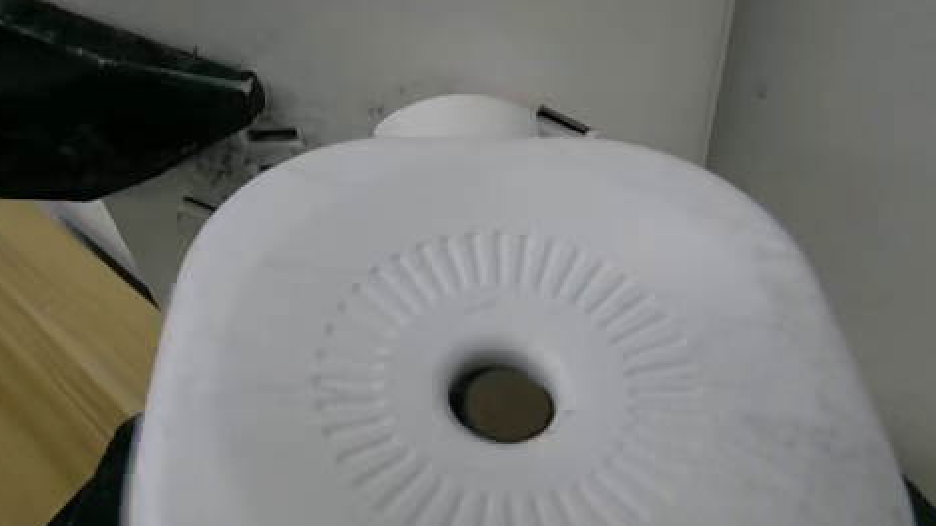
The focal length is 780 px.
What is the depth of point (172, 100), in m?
0.091
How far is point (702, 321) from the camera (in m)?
0.069
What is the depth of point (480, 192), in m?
0.079
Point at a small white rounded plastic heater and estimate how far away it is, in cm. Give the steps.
Pixel: (516, 493)
Edge pixels: (135, 461), (890, 457)
Apparent size = √((890 − 135)² + (461 − 457)²) = 755 px
Physical size ≈ 6.3 cm
Distance from the camera = focal length × physical size ÷ apparent size = 780 × 6.3 ÷ 755 = 6.5 cm
